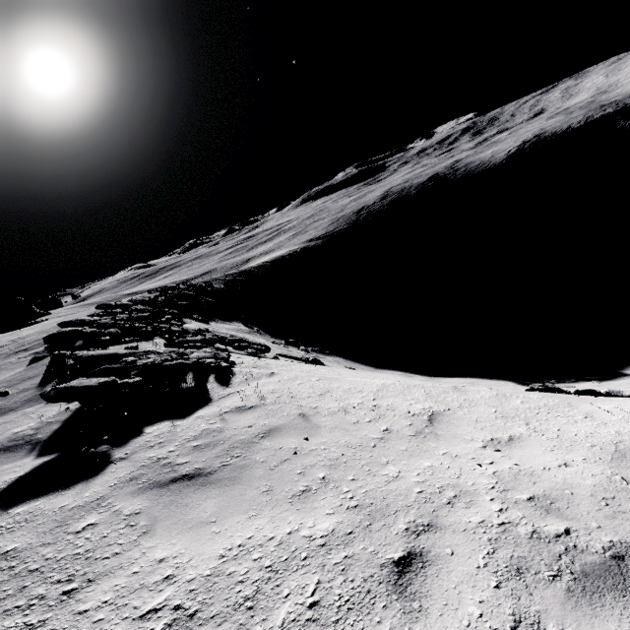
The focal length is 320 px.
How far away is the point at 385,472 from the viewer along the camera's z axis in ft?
12.2

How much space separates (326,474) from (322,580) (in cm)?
153

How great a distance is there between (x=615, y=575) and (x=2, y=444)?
341 inches

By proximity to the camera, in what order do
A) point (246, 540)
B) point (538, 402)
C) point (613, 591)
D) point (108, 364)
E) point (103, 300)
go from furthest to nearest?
point (103, 300)
point (108, 364)
point (538, 402)
point (246, 540)
point (613, 591)

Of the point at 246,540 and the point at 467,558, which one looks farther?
the point at 246,540

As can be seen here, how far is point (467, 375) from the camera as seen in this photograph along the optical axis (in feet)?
82.9

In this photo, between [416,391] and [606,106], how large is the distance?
3573 inches

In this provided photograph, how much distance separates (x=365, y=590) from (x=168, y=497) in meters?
2.50

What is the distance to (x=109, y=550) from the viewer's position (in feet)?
9.61

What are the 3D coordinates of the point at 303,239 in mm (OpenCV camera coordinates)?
(-2781, -18497, 77375)

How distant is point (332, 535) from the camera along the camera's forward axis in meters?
2.72

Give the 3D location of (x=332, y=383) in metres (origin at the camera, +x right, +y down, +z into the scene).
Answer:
(0.38, 1.49, 6.87)

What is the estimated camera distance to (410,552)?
2.40 m

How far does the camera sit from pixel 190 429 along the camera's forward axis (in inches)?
205

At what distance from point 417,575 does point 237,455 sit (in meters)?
2.80

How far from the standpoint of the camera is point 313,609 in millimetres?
2029

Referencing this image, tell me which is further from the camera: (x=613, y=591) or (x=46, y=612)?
(x=46, y=612)

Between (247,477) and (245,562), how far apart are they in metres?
1.33

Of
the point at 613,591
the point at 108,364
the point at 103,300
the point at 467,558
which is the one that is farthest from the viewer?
the point at 103,300

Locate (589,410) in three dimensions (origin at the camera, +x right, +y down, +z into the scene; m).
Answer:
(4.13, 1.45, 4.75)

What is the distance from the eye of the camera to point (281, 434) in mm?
4824

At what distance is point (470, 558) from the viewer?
7.44 feet

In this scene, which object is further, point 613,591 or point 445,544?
point 445,544
